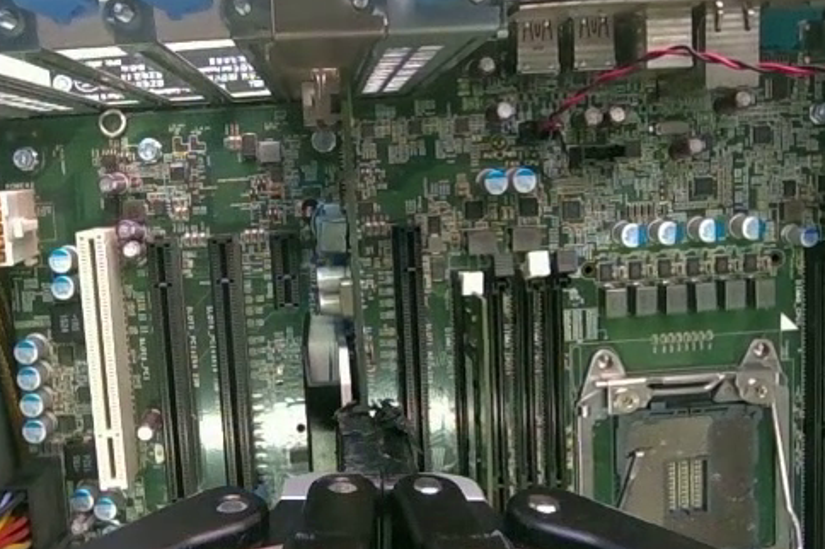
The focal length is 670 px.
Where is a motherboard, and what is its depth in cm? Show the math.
Pixel: (568, 306)
Edges: (32, 264), (812, 309)
Span in the image = sqrt((812 - 32)^2 + (309 - 264)^2) = 781 px
Actual span ≈ 27.0 cm
Depth = focal length * actual span / span in the image = 670 * 27.0 / 781 = 23.2 cm
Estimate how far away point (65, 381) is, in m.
0.228
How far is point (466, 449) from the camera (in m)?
0.233
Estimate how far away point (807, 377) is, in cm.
23.4
